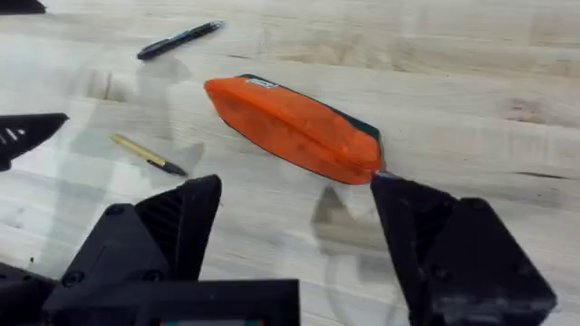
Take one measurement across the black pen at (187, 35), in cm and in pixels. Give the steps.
True size ≈ 13.9 cm
Edges: (137, 57), (218, 22)
Size in pixels = sqrt((218 - 137)^2 + (57 - 22)^2) = 88 px
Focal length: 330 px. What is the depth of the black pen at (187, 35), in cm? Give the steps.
Depth = focal length * true size / size in pixels = 330 * 13.9 / 88 = 52.1 cm
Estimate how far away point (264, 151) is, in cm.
45.2
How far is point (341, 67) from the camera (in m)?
0.439
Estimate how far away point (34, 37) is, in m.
0.580
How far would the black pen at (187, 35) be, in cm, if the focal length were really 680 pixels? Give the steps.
Depth = focal length * true size / size in pixels = 680 * 13.9 / 88 = 107.4 cm
